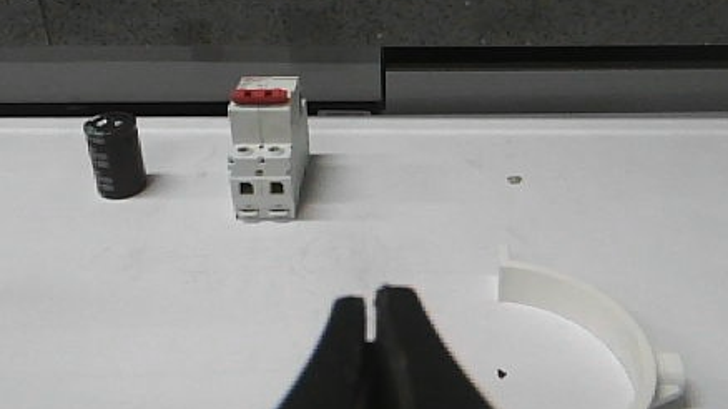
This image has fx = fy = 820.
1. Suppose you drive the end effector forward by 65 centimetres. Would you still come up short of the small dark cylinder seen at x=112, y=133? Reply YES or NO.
NO
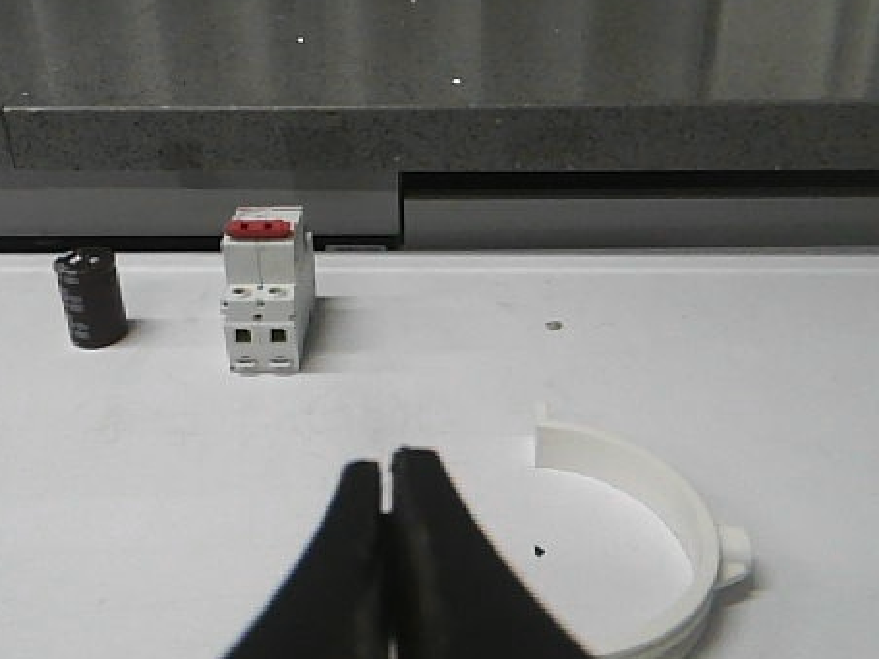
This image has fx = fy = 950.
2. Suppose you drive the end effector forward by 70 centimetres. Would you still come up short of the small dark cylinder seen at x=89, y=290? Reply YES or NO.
NO
